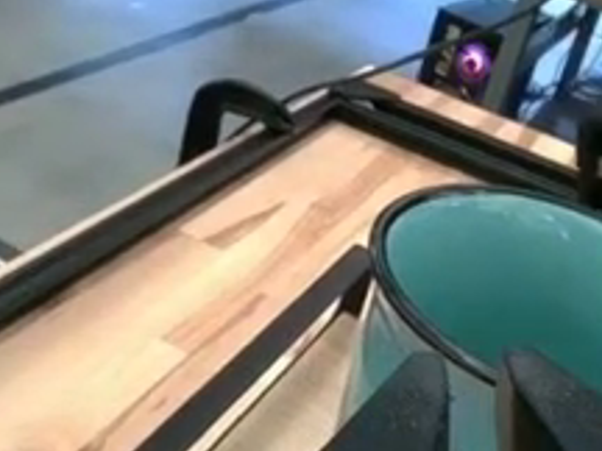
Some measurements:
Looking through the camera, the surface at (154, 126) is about 277.6 centimetres away.
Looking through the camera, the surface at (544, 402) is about 8.7 centimetres away.
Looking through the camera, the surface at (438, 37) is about 279.2 centimetres away.
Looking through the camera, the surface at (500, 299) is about 29.3 centimetres away.
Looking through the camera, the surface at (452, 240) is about 28.0 centimetres away.
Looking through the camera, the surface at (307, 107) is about 90.1 centimetres away.
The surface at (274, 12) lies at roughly 394.1 centimetres from the camera.
